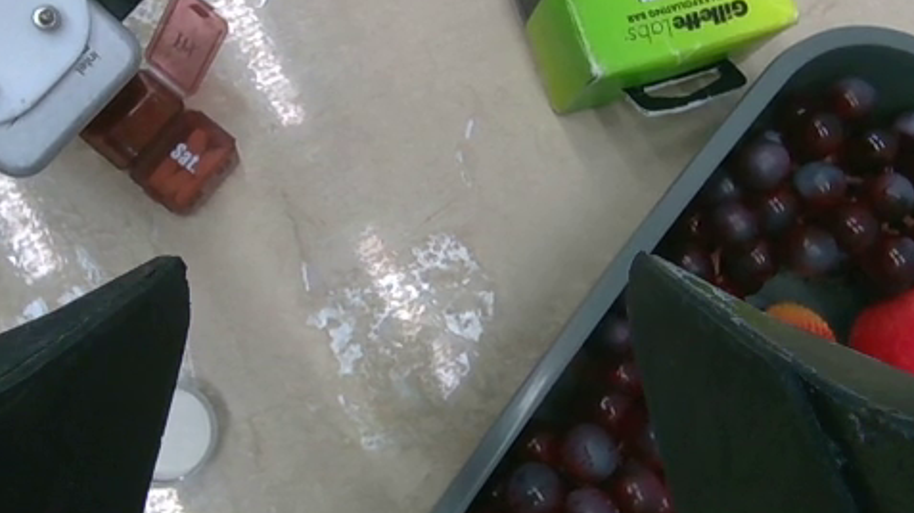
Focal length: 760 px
<question>how far is the hand from the lid at [182, 46] at the finger tips
A rough figure will do.</question>
<answer>Looks like 20 centimeters.</answer>
